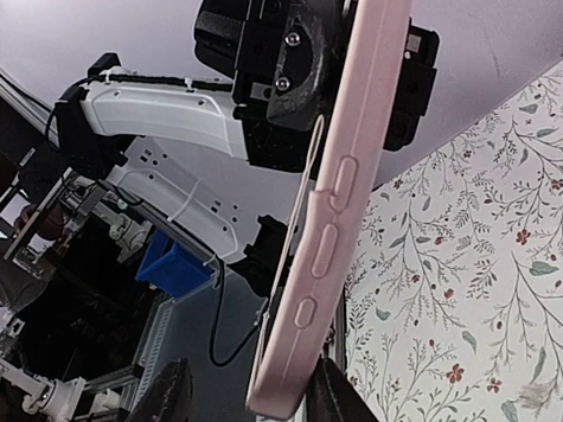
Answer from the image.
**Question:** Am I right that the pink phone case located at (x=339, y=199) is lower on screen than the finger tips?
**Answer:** No.

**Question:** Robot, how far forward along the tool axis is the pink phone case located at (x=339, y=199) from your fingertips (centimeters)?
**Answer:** Still 0.8 cm.

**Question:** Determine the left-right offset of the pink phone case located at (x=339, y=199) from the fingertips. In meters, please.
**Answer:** Just about 0.018 m to the right.

